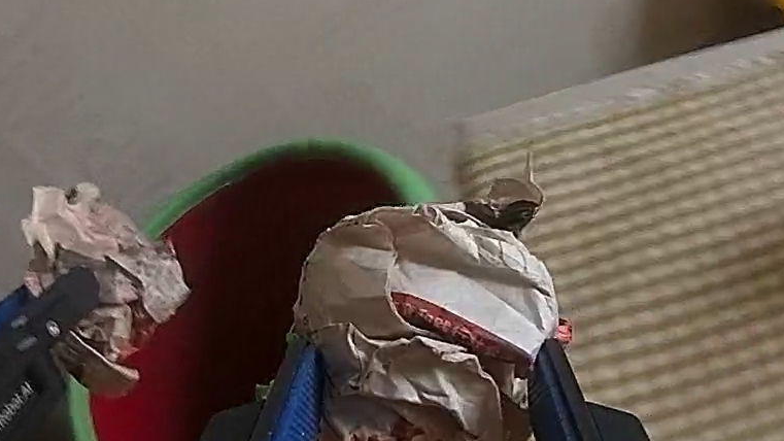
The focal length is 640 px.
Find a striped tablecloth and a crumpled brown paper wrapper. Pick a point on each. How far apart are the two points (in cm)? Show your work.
Striped tablecloth: pixel (733, 252), depth ≈ 26.9 cm
Crumpled brown paper wrapper: pixel (423, 345), depth ≈ 11.1 cm
Gap in the image plane ≈ 14.3 cm
Depth gap = 26.9 − 11.1 = 15.8 cm
Total distance = √(gap in the image plane² + depth gap²) = √(14.3² + 15.8²) = 21.3 cm
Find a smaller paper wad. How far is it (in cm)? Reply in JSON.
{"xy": [105, 272], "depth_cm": 22.1}
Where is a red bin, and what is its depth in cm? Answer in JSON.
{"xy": [259, 272], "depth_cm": 44.1}
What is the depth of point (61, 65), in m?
0.402
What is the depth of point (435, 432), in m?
0.114
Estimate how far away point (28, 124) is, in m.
0.416
